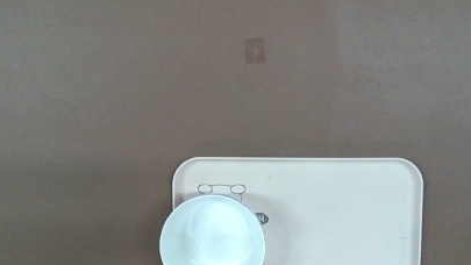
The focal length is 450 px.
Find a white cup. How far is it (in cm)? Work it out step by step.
Location: (212, 242)
Edge pixels: (159, 245), (264, 245)
Size in the image = 264 − 159 = 105 px
Actual size ≈ 12.0 cm
Depth = focal length × actual size ÷ size in the image = 450 × 12.0 ÷ 105 = 51.4 cm
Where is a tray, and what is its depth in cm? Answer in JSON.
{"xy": [341, 219], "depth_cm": 56.0}
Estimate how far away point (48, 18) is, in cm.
54.6
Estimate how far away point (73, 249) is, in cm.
56.8
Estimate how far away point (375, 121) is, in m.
0.55
